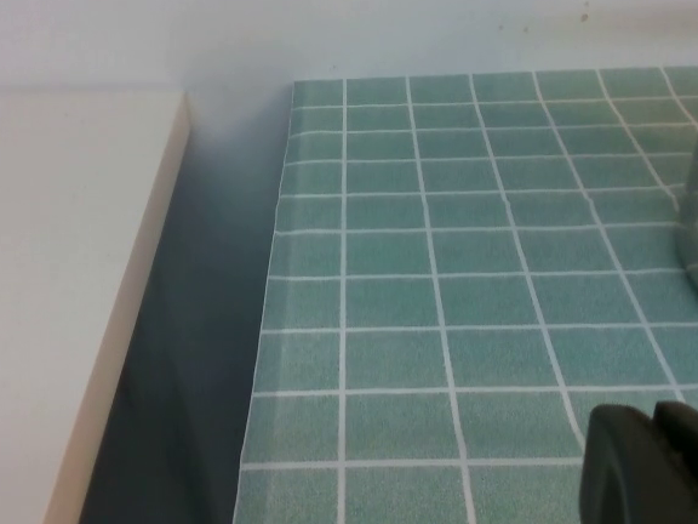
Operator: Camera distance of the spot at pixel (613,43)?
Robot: From the lens, the spot at pixel (613,43) is about 57.5 cm away.
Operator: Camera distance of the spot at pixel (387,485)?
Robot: From the lens, the spot at pixel (387,485) is about 30.2 cm away.
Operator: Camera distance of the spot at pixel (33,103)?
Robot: From the lens, the spot at pixel (33,103) is about 59.6 cm away.
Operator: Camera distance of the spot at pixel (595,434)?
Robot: From the lens, the spot at pixel (595,434) is about 10.6 cm away.
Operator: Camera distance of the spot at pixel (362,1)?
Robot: From the lens, the spot at pixel (362,1) is about 55.4 cm away.
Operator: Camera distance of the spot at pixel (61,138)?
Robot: From the lens, the spot at pixel (61,138) is about 55.2 cm away.
